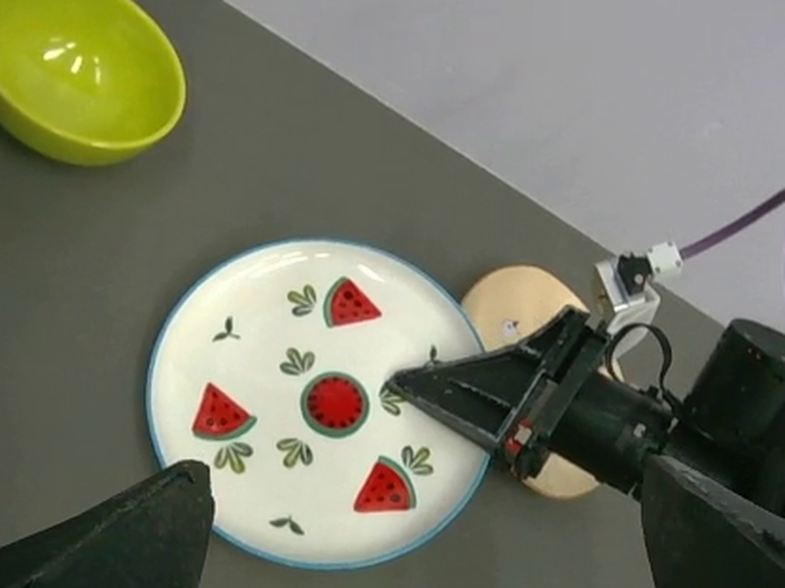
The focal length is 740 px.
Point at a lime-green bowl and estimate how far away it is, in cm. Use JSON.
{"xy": [74, 69], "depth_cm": 42.8}
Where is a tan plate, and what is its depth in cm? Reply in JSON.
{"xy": [511, 303], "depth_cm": 62.0}
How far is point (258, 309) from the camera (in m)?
0.455
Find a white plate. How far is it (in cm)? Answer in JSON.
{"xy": [335, 479], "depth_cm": 43.7}
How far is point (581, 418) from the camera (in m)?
0.420
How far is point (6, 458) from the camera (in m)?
0.361
